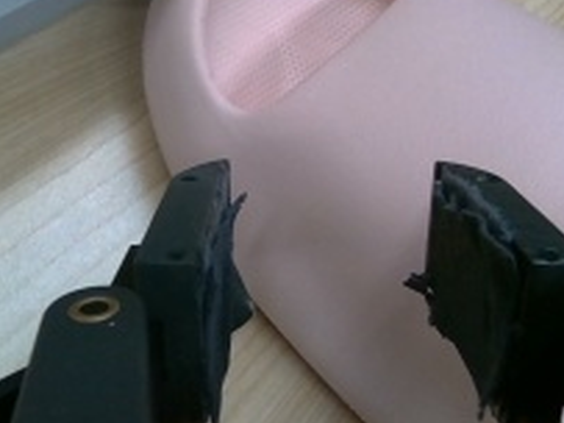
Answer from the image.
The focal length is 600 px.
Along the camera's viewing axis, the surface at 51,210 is 6.3 inches out.
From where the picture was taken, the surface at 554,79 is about 5.4 inches away.
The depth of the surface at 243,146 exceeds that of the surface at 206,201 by 2.1 inches.
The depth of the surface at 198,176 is 3.9 inches.
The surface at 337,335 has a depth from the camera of 5.9 inches.
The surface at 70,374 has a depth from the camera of 2.5 inches.
